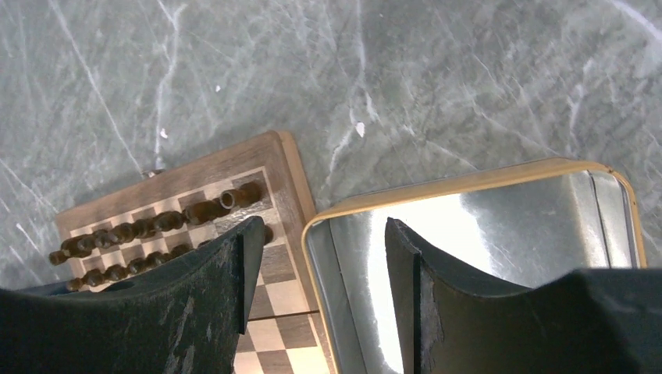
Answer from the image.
Depth reading at pixel x=201, y=146 in mm?

309

How far is pixel x=475, y=153 away from pixel x=285, y=200 in mm?

141

Estimate the camera's range to pixel x=100, y=310. Answer in mm.

48

